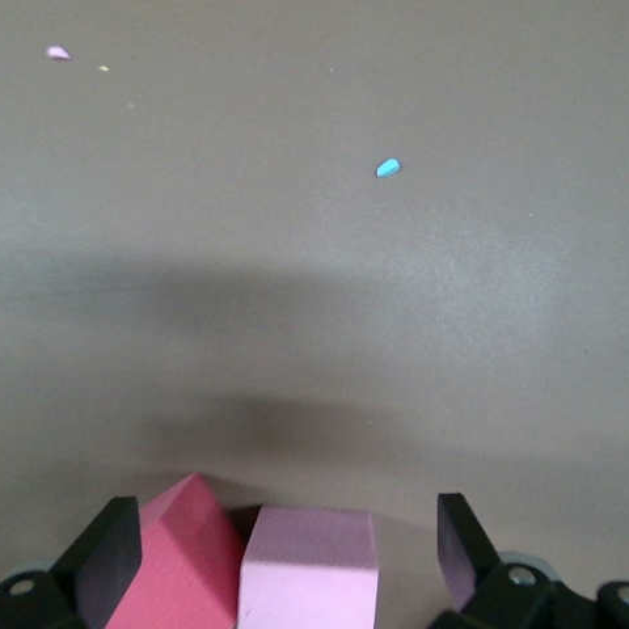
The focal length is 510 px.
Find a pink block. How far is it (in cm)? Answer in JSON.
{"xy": [307, 565], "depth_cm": 22.5}
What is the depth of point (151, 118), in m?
0.276
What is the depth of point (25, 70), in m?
0.278
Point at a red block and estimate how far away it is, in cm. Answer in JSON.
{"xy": [178, 557], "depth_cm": 22.5}
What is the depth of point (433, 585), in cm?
28.0
